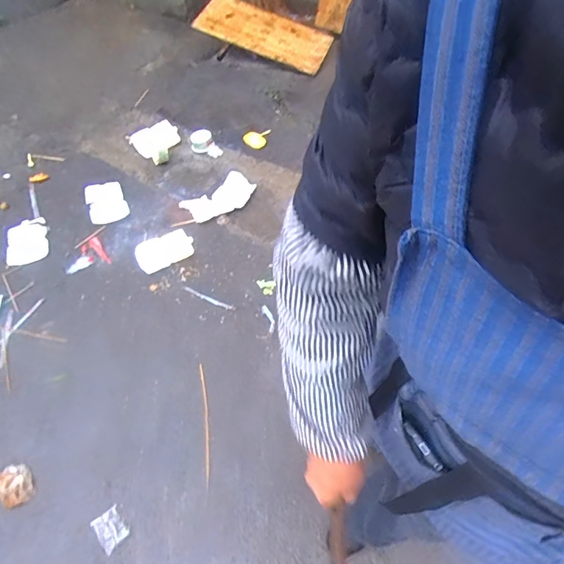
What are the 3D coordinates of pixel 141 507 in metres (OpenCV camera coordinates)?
(-0.391, 0.626, 1.150)

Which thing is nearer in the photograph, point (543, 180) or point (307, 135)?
point (543, 180)

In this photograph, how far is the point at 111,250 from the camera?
5.650 ft

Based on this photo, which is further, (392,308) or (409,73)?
(392,308)

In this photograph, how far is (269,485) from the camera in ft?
3.85

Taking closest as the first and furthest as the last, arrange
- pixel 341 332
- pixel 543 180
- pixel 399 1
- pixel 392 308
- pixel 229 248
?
pixel 543 180 < pixel 399 1 < pixel 392 308 < pixel 341 332 < pixel 229 248

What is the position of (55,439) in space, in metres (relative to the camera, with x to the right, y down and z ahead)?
(-0.690, 0.481, 1.263)

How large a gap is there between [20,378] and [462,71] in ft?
5.15

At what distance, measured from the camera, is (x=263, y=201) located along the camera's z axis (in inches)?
76.03

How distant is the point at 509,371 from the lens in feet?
0.71

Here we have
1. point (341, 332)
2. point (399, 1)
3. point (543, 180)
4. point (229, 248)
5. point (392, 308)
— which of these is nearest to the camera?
point (543, 180)

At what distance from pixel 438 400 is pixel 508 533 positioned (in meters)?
0.31

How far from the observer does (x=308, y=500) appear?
1.14 meters

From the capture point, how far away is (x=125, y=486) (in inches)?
46.62

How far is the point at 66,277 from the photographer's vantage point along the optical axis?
5.427 ft

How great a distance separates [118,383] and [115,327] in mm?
215

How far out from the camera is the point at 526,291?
0.17 meters

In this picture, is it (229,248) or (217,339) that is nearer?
(217,339)

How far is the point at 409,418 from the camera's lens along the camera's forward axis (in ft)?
1.52

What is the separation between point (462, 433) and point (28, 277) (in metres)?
1.79

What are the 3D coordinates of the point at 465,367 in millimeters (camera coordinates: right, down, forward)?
(105, 49, 238)

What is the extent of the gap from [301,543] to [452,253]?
1132 millimetres

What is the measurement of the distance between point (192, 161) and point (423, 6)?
6.989ft
